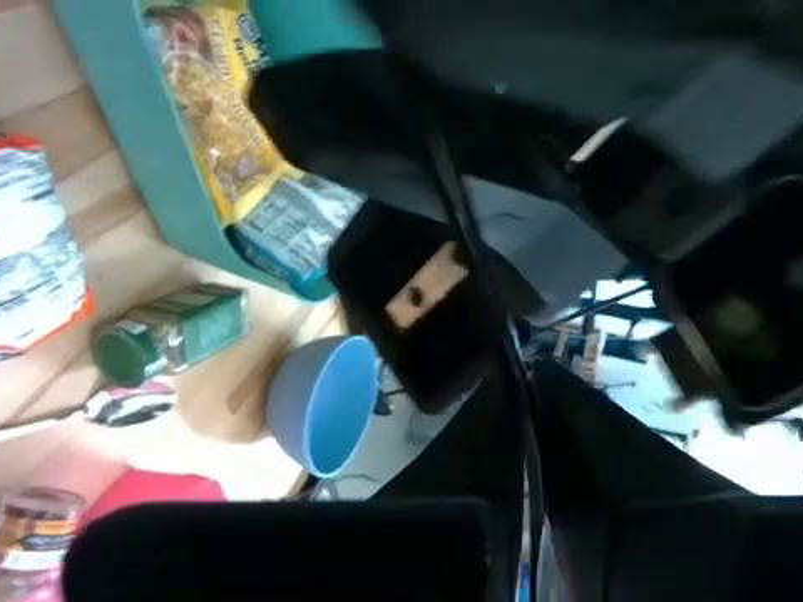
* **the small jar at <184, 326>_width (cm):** 5.3
